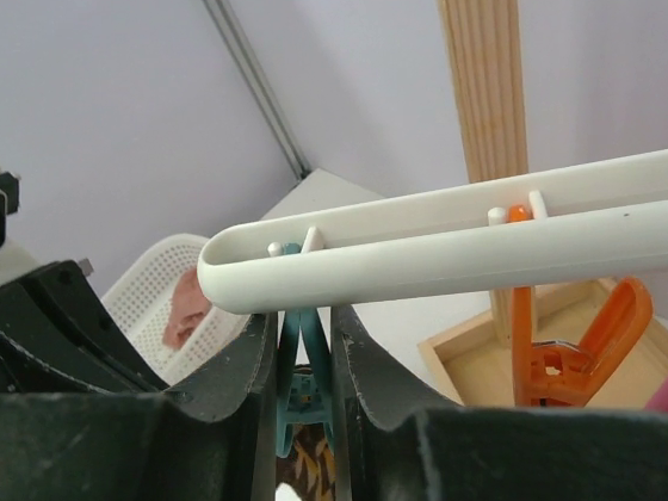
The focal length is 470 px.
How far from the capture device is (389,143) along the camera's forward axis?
2.323 ft

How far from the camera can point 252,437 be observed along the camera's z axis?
6.5 cm

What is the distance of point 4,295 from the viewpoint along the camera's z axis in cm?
21.0

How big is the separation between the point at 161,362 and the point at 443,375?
465 millimetres

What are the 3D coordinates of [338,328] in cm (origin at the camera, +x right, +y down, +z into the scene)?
(0.1, 1.9, 11.4)

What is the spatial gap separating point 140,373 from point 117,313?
65.7 centimetres

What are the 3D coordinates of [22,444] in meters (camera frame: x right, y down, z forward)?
(-0.022, 0.013, 0.032)

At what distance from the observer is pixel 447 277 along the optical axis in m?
0.107

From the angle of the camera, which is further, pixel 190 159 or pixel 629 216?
pixel 190 159

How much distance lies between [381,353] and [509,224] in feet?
0.135

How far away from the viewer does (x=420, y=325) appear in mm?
643

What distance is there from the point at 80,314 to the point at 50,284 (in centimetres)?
2.0

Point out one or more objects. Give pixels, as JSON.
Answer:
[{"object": "hanger bar", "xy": [452, 241]}, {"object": "teal clip", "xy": [307, 365]}, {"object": "orange clip", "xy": [571, 348]}]

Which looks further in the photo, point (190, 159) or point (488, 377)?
point (190, 159)

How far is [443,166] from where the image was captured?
0.651 meters

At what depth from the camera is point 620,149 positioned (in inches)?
17.08

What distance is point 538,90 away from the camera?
1.479 ft

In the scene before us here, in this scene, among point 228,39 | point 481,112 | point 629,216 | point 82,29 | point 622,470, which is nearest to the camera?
point 622,470
